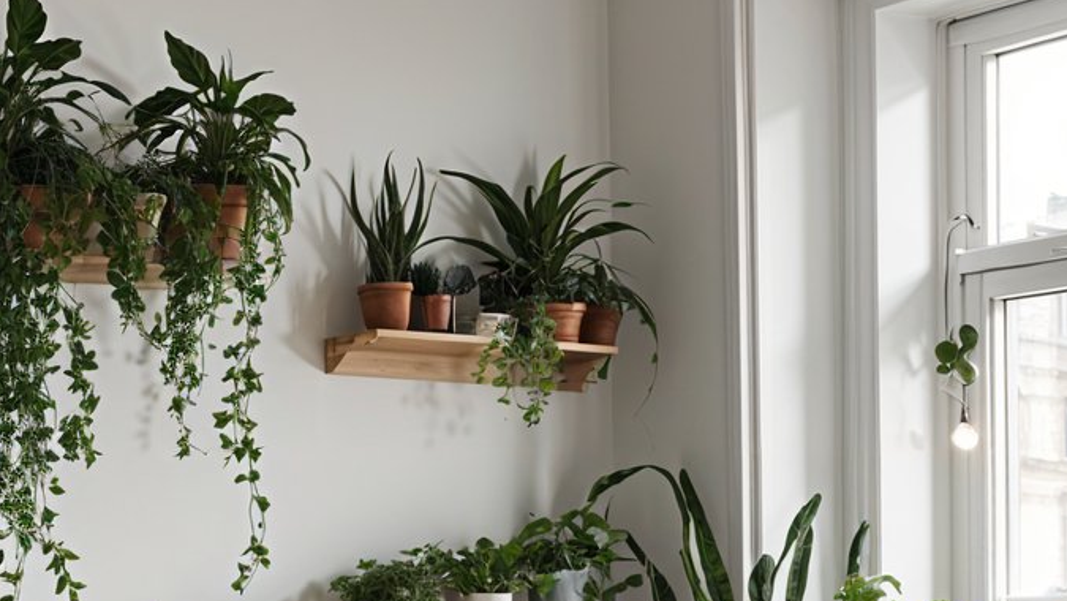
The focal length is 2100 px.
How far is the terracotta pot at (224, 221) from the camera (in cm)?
444.9
